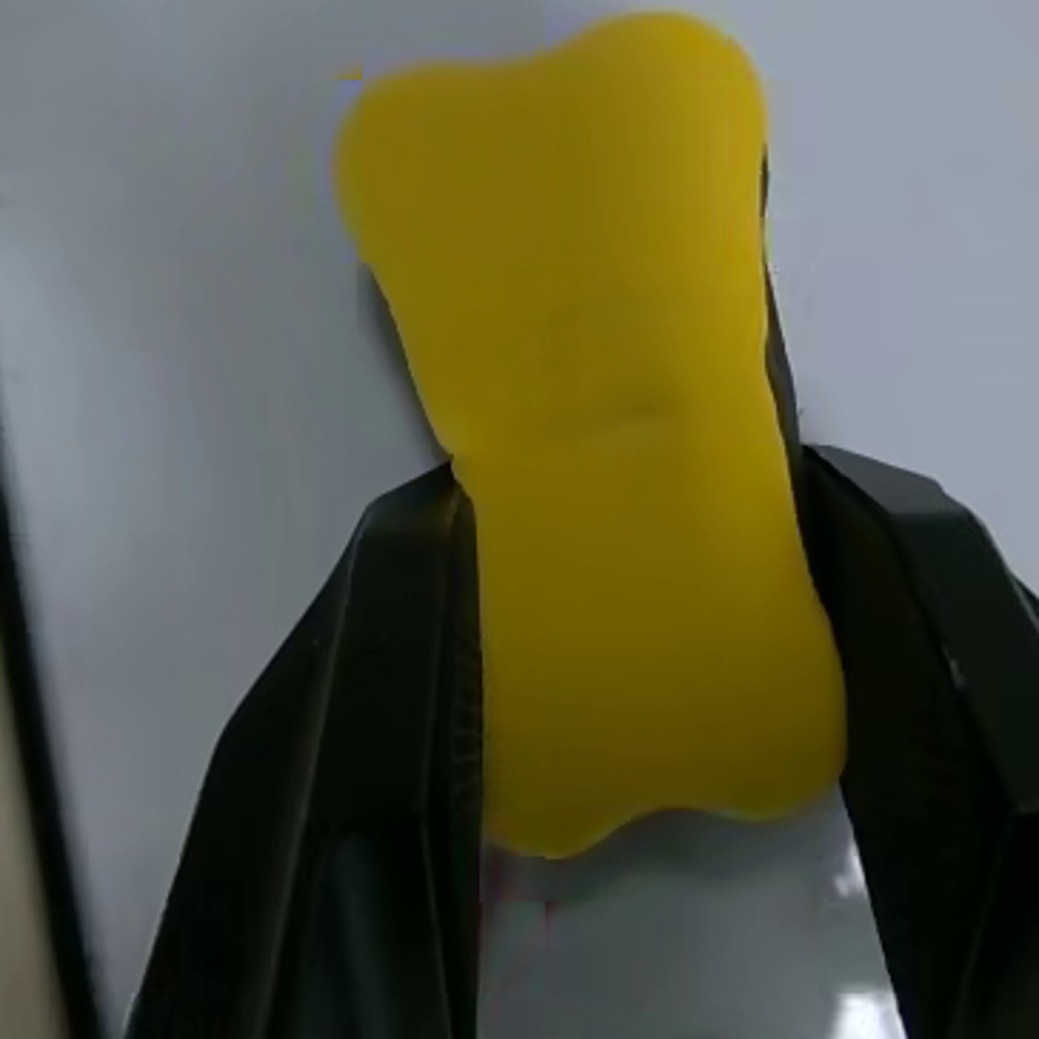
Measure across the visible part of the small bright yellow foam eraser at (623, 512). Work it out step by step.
Real size ≈ 6.0 cm
Edge pixels: (532, 55), (683, 808)
Size in the image = sqrt((683 - 532)^2 + (808 - 55)^2) = 768 px
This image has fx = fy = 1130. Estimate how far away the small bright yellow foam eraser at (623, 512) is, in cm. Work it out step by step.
Distance = focal length * real size / size in the image = 1130 * 6.0 / 768 = 8.8 cm
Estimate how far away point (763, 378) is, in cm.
8.9
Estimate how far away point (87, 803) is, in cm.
11.0
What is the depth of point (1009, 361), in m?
0.113
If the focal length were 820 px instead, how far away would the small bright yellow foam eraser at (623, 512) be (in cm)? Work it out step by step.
Distance = focal length * real size / size in the image = 820 * 6.0 / 768 = 6.4 cm
